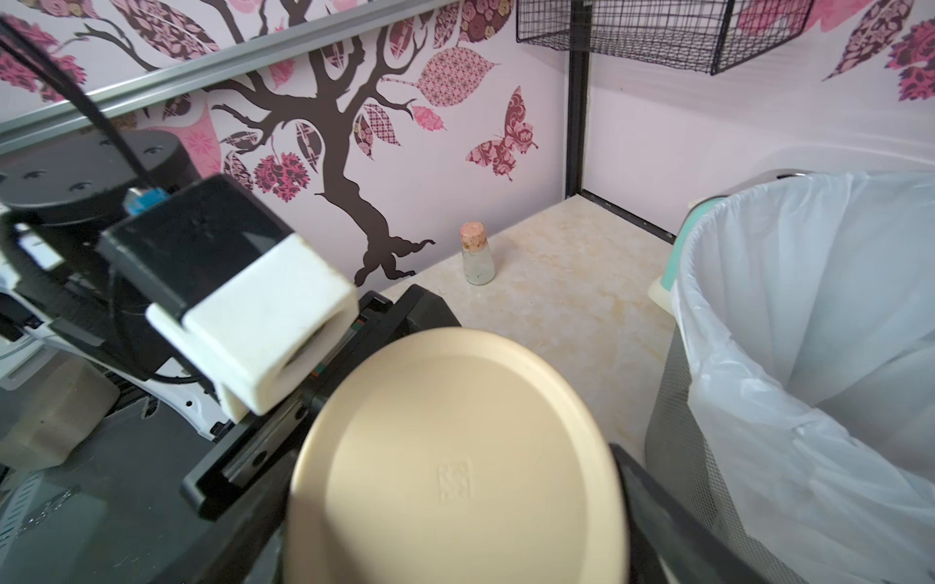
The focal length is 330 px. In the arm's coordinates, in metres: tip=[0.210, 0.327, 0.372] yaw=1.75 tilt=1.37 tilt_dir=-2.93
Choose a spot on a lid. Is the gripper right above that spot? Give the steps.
Lid: at (456, 455)
Where the gripper would land: (458, 467)
Gap right in the image ≈ 0.003 m
Gap up in the image ≈ -0.006 m, after correcting for the viewing angle (in raw pixels, the point is above the landing spot)
Image right, in the arm's axes = (cos(yaw), sin(yaw)) = (cos(1.75), sin(1.75)) = (-0.178, 0.984)
Image up, in the arm's axes = (-sin(yaw), cos(yaw)) = (-0.984, -0.178)
Move = gap right × image right + gap up × image up = 0.003 × (-0.178, 0.984) + (-0.006) × (-0.984, -0.178) = (0.005, 0.004) m
New position = tip + move = (0.210, 0.327) + (0.005, 0.004) = (0.215, 0.331) m
Distance to move = √(0.005² + 0.004²) = 0.006 m
Lined up (within 0.02 m)? 0.006 < 0.02, so yes
